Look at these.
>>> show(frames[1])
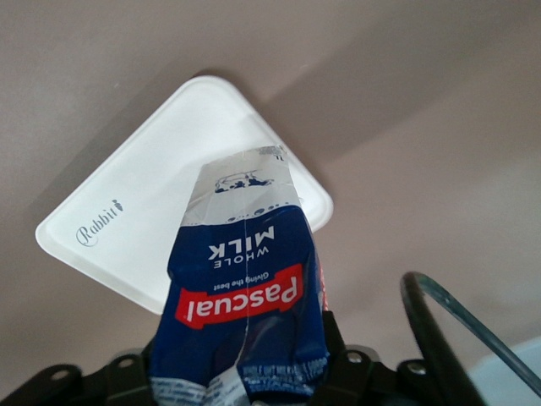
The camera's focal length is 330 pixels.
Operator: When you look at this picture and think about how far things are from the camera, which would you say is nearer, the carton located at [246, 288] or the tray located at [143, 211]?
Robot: the carton
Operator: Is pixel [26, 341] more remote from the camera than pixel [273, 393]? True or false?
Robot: true
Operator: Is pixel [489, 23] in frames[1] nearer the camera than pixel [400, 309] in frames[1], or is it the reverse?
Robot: pixel [489, 23] in frames[1]
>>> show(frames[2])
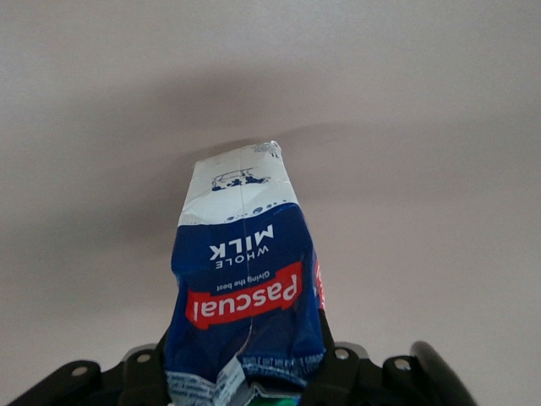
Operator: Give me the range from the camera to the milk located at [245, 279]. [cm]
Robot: 13.7 cm
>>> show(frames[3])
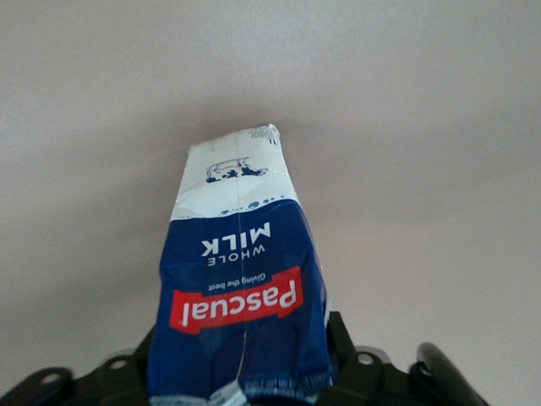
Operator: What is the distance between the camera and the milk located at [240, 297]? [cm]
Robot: 13.3 cm
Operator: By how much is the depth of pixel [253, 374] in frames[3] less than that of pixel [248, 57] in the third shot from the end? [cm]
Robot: 18.5 cm
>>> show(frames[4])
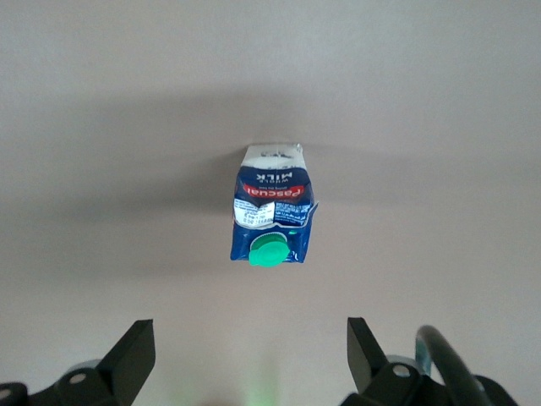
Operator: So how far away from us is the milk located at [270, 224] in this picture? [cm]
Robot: 27.3 cm
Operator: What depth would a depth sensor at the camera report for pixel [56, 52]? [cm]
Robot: 39.5 cm
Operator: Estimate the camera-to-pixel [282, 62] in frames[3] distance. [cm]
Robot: 25.8 cm
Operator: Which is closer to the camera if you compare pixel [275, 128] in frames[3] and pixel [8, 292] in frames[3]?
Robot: pixel [275, 128] in frames[3]
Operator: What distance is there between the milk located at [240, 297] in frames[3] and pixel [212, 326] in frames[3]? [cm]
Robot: 1.6 cm
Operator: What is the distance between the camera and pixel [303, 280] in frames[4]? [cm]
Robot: 53.5 cm
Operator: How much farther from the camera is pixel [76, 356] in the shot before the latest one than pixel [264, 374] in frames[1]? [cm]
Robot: 25.1 cm
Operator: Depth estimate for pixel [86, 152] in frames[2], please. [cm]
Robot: 33.4 cm
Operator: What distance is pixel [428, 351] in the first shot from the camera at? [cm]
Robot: 9.8 cm
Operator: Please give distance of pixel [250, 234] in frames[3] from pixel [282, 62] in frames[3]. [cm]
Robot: 16.1 cm
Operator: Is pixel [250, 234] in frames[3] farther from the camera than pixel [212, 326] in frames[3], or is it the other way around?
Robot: pixel [250, 234] in frames[3]
